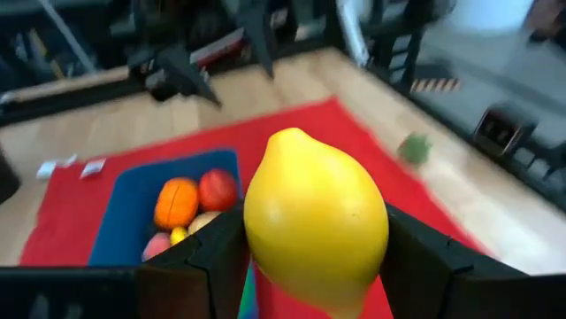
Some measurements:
forward reach from the fingertips to the red cloth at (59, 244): 17 centimetres
the yellow plastic toy lemon at (317, 227) depth value: 8 centimetres
fingertip centering move for the red cloth: 26 centimetres to the left / 14 centimetres down
